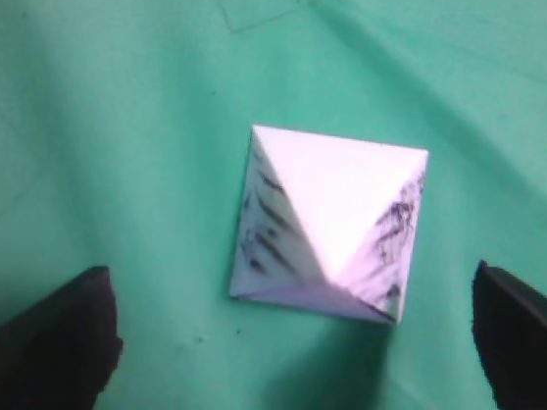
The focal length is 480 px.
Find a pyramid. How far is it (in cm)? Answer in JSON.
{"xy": [330, 204], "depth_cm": 15.3}
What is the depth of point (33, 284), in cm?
17.8
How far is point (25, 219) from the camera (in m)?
0.180
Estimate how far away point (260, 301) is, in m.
0.179
